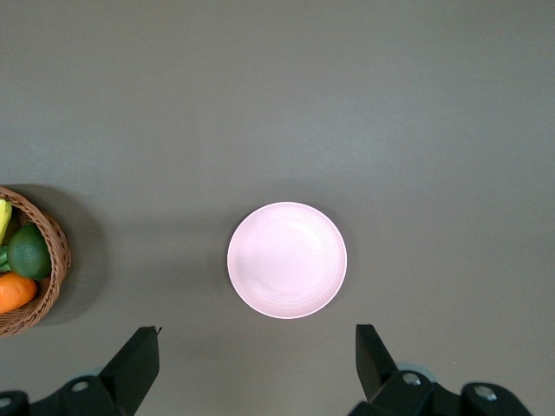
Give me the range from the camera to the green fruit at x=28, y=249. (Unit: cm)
~50.5 cm.
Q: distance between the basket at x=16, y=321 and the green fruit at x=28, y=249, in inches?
~5.1 in.
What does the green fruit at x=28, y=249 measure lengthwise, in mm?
~81 mm.
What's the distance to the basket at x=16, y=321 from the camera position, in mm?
~533 mm.
